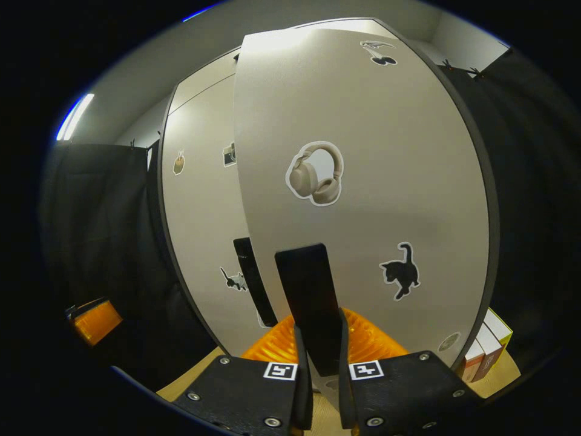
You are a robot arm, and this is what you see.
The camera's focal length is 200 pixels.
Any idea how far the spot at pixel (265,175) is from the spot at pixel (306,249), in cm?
around 7.9 centimetres

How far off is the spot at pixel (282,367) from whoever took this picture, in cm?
around 6.4 centimetres

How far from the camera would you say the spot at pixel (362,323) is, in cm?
around 11.0 centimetres

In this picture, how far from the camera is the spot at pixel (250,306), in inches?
around 7.5 inches

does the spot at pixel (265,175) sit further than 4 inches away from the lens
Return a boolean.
true

